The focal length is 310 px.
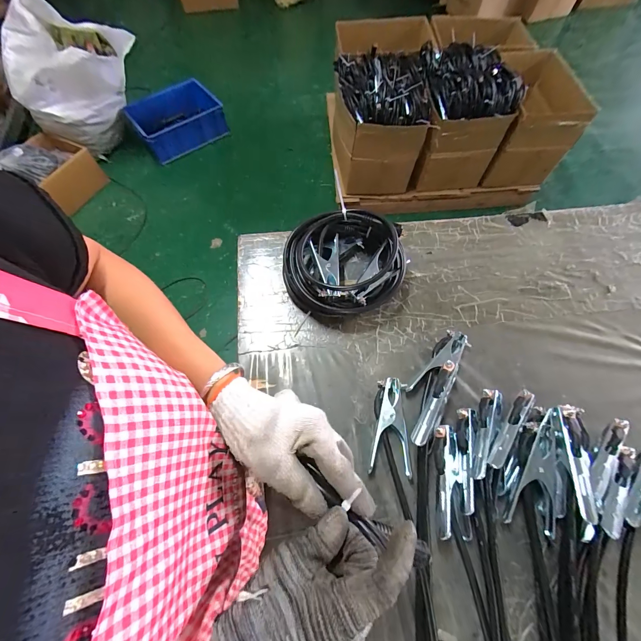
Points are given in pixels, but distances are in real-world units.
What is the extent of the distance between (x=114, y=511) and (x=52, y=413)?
59 mm

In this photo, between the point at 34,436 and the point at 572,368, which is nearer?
the point at 34,436

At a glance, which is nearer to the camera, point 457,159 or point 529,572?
point 529,572

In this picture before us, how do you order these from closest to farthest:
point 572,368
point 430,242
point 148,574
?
point 148,574
point 572,368
point 430,242

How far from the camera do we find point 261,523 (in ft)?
1.127

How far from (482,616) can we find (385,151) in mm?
1362

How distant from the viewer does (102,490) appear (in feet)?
0.543

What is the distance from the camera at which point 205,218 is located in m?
1.673

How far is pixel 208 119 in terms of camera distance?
1736 millimetres

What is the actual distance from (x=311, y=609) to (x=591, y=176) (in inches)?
85.55

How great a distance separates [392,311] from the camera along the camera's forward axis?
541mm

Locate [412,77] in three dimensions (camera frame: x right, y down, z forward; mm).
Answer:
(333, -882, 1127)

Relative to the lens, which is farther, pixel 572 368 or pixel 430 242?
pixel 430 242

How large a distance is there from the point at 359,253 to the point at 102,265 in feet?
1.350

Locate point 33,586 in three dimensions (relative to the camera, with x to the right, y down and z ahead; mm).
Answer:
(-125, 116, 134)

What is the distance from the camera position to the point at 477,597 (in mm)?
382

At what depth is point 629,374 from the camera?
1.599 ft

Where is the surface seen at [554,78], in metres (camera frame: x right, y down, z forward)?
(1.015, -1.048, 1.344)

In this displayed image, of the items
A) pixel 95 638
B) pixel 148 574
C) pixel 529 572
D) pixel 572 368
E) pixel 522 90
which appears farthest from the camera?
pixel 522 90

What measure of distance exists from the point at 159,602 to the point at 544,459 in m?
0.447

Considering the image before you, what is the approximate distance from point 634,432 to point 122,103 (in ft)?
8.072

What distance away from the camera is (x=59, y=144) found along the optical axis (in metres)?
1.672

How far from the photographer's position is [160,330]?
28.4 cm
